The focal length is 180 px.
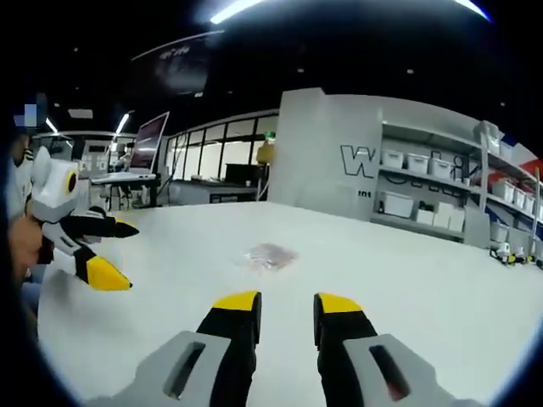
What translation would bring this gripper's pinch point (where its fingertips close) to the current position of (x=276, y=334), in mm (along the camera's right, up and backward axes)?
(-18, -73, -27)

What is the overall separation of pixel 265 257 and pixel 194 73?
2.244ft

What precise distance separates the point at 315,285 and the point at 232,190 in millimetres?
2429

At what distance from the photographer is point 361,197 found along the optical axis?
100.30 inches

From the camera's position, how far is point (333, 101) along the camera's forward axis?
8.325 ft

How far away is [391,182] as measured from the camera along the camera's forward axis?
2.310 metres

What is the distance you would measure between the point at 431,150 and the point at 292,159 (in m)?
2.337

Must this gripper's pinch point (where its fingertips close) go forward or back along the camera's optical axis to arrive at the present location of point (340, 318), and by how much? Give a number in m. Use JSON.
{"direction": "back", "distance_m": 0.055}

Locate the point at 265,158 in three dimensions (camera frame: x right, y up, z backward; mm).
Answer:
(-263, 830, -2713)

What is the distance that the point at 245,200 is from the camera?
2786 mm

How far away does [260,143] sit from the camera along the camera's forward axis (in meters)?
3.866

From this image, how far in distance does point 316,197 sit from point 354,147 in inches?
66.30

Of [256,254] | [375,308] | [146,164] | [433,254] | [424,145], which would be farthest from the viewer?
[424,145]

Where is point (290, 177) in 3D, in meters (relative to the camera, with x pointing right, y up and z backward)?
(0.129, 0.552, -2.923)

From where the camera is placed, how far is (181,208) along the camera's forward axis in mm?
692

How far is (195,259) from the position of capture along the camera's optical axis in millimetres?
286

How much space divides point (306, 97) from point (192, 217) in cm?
298.2

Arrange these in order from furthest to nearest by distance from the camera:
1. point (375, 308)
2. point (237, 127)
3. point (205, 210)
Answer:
point (237, 127) > point (205, 210) > point (375, 308)

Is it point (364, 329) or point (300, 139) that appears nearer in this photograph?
point (364, 329)

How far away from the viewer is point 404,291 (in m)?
0.240

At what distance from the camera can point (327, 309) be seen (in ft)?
0.272

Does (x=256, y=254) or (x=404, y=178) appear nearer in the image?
(x=256, y=254)

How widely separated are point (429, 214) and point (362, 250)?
6.746 feet

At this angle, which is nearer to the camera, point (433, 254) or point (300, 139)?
point (433, 254)

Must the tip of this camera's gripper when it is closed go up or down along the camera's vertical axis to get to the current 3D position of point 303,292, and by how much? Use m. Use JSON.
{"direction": "down", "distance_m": 0.064}

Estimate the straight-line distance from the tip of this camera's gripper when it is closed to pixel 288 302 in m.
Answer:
0.109

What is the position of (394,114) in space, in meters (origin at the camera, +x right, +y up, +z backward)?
(1.769, 1.532, -2.137)
